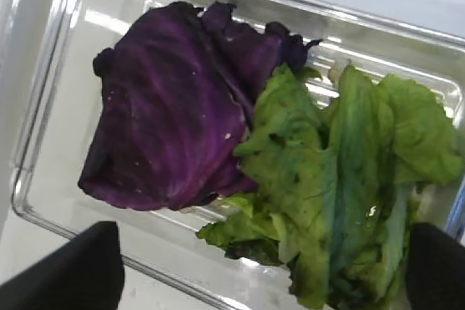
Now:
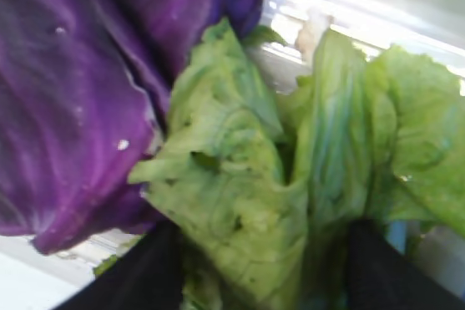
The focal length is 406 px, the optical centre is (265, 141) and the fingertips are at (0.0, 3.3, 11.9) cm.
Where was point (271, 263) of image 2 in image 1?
[316, 196]
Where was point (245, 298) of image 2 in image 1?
[301, 222]
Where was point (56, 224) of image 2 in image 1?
[185, 186]
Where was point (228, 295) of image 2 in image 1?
[290, 225]
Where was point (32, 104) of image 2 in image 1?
[176, 114]
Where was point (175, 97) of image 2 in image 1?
[257, 108]
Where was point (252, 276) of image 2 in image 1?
[305, 209]
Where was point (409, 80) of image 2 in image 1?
[401, 95]
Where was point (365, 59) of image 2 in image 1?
[372, 83]
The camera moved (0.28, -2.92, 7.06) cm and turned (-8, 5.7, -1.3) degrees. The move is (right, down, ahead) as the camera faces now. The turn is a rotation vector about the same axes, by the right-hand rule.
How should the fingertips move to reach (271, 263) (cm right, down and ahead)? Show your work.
Same point in image 1: (316, 196)
Lens distortion: small
Without the rotation = (316, 196) rotated by (8, -5.7, 1.3) degrees = (274, 139)
Parallax in y = 139 - 263 = -124 px
Pixels from centre = 139 - 141 = -2 px
Depth = (focal length × move down - pixels from centre × move ahead) / parallax = (406 × (-2.92) - (-2) × 7.06) / (-124) = (-1185.52 - (-14.12)) / (-124) = -1171.4 / (-124) = 9.4 cm
Right of the camera = (x - centre x) × depth / focal length = (271 - 265) × 9.4 / 406 = 0.1 cm
Down from the camera = (y - centre y) × depth / focal length = (263 - 141) × 9.4 / 406 = 2.8 cm
From the fingertips = (right, down, depth) - fingertips = (0.1, 2.8, 9.4) - (0.0, 3.3, 11.9) = (0.1, -0.5, -2.5) cm
Between the fingers? maybe
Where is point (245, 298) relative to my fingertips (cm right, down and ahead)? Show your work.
Same point in image 1: (301, 222)
Lens distortion: small
Without the rotation = (301, 222) rotated by (8, -5.7, 1.3) degrees = (259, 164)
Parallax in y = 164 - 298 = -134 px
Pixels from centre = 164 - 141 = 23 px
Depth = (focal length × move down - pixels from centre × move ahead) / parallax = (406 × (-2.92) - 23 × 7.06) / (-134) = (-1185.52 - 162.38) / (-134) = -1347.9 / (-134) = 10.1 cm
Right of the camera = (x - centre x) × depth / focal length = (245 - 265) × 10.1 / 406 = -0.5 cm
Down from the camera = (y - centre y) × depth / focal length = (298 - 141) × 10.1 / 406 = 3.9 cm
From the fingertips = (right, down, depth) - fingertips = (-0.5, 3.9, 10.1) - (0.0, 3.3, 11.9) = (-0.5, 0.6, -1.8) cm
Between the fingers? yes
